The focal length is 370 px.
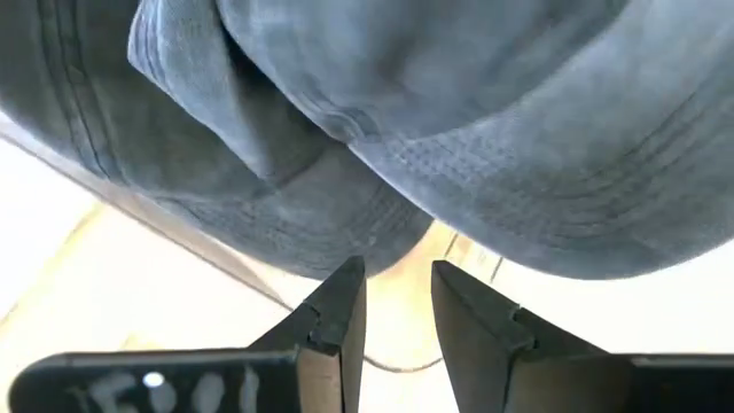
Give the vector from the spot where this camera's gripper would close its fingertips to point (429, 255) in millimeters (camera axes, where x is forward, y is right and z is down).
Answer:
(165, 34, 14)

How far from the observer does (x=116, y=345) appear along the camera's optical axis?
0.652 feet

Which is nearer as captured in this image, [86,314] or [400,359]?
[86,314]

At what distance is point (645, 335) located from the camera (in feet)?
1.15

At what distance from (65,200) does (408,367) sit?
23.1cm

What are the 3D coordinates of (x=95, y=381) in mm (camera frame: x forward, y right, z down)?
(36, -27, 17)

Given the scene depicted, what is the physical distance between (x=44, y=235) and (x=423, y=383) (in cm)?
24.6

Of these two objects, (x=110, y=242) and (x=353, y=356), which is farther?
(x=110, y=242)

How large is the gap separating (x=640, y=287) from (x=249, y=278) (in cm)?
35.9

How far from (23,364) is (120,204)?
90mm

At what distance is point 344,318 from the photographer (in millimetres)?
70

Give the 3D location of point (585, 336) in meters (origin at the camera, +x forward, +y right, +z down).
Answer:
(0.323, 0.189, 0.111)

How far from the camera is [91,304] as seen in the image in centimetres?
19.6

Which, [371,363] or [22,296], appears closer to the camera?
[22,296]

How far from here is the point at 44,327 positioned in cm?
18.8

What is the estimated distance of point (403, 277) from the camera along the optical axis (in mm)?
264

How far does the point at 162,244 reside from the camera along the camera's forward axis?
0.693ft

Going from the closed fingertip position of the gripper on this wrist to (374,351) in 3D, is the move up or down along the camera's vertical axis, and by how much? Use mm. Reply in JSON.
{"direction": "down", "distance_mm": 77}

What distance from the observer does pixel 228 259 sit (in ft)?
0.73

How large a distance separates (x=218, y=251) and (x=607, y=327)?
0.34m

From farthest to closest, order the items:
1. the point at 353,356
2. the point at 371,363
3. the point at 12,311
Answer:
the point at 371,363 → the point at 12,311 → the point at 353,356

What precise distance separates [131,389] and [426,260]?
246mm

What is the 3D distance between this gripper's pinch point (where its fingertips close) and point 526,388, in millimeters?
55

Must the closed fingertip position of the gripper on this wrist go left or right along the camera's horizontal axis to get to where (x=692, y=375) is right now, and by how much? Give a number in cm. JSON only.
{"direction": "right", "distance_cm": 2.2}

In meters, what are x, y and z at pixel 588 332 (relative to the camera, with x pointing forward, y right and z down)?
(0.325, 0.193, 0.107)

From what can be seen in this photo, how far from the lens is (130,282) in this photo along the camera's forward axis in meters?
0.20

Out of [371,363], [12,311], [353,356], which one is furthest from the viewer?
[371,363]
